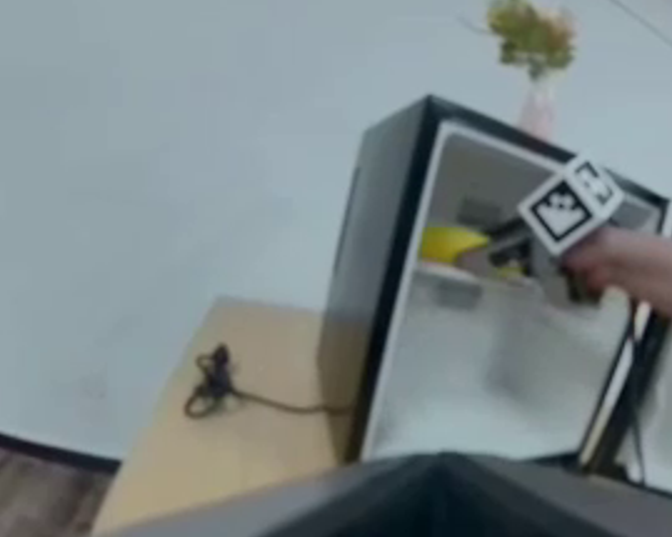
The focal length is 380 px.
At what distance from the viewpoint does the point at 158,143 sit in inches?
40.80

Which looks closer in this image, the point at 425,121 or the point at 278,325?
the point at 425,121

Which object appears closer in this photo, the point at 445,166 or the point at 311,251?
the point at 445,166

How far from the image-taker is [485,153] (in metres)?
0.400

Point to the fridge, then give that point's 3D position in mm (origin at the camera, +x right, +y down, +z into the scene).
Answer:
(375, 280), at (44, 14, 415)

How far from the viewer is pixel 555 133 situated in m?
1.130

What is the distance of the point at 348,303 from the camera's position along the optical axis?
539 millimetres

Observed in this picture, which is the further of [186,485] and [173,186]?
[173,186]

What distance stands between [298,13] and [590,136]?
1099mm

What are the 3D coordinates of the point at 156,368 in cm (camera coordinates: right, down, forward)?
(-57.8, 31.1, 117.9)

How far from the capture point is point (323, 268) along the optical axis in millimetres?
1154

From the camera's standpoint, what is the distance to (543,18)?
48.1cm

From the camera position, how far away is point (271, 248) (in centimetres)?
112.8

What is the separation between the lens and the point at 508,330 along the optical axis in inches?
26.55

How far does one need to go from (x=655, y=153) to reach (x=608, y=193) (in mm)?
1438

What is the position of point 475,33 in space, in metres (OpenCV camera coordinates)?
(0.419, -0.772, 1.041)

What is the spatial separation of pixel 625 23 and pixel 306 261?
1571 millimetres

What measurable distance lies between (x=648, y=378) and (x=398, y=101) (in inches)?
38.46
